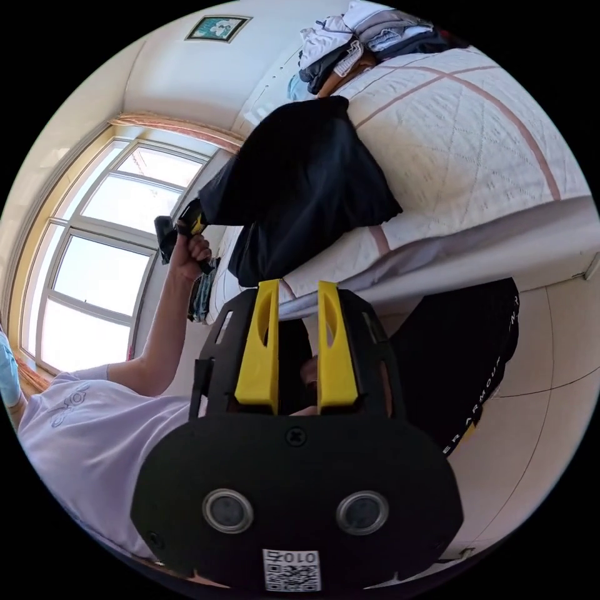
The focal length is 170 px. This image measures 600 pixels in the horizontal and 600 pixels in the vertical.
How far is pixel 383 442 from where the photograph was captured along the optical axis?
0.042 m

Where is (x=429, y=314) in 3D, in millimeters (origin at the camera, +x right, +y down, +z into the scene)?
(172, 11, 199)

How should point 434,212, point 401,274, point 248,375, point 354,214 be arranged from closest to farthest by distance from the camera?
point 248,375 → point 434,212 → point 354,214 → point 401,274

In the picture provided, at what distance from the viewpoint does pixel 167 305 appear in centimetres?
29.4

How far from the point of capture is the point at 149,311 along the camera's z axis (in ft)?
3.280

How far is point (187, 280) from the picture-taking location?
0.312 metres

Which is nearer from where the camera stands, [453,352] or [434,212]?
[434,212]

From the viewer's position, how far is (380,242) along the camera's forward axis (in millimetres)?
152

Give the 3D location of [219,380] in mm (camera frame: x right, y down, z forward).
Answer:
(-34, 30, 64)

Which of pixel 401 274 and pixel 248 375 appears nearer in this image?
pixel 248 375

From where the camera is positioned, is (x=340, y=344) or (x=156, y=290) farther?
(x=156, y=290)

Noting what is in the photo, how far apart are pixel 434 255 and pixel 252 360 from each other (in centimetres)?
17.7

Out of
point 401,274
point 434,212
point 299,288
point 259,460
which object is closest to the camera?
point 259,460

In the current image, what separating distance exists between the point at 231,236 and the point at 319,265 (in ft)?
2.329

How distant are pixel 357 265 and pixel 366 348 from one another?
0.420ft

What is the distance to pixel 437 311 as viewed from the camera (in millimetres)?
190

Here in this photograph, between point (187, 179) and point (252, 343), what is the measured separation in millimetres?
2227

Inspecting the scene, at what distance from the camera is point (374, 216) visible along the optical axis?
0.424ft

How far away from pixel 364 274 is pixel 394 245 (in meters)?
0.055

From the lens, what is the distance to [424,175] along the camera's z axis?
94 mm

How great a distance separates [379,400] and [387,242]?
0.140 meters

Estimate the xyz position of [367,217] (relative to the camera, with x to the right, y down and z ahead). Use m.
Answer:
(0.057, -0.078, 0.136)

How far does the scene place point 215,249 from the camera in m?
1.291
